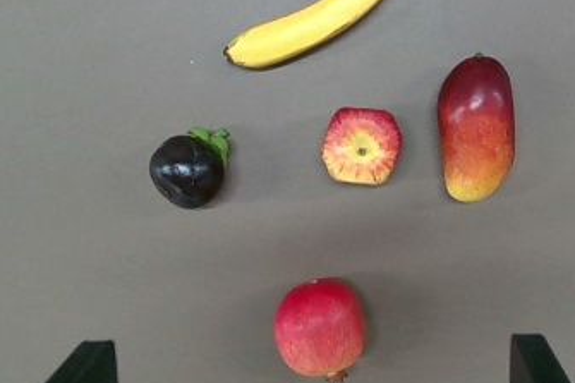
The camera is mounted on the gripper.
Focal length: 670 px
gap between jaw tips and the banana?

Measured at the fingertips, my distance to the banana is 41.3 centimetres.

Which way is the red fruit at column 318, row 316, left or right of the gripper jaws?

From the hand's current position, the red fruit at column 318, row 316 is to the left.

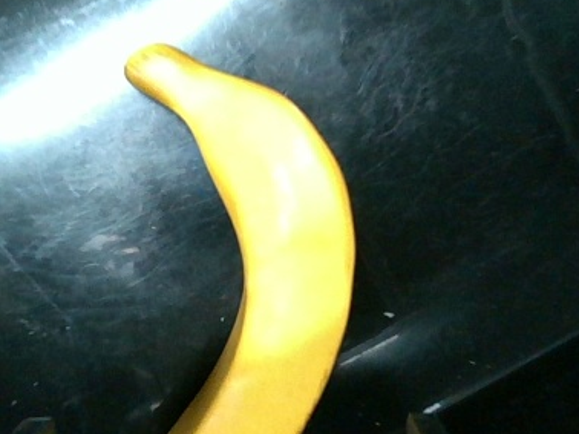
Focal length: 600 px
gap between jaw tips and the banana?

Measured at the fingertips, my distance to the banana is 7.6 centimetres.

